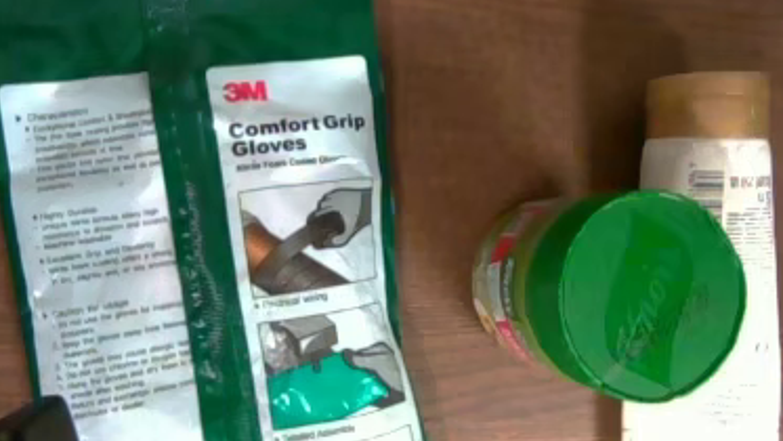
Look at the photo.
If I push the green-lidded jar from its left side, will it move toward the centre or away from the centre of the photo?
away from the centre
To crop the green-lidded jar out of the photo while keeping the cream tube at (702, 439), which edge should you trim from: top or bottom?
top
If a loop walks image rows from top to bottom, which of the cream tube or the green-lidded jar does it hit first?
the green-lidded jar
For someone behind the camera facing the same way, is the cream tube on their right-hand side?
yes
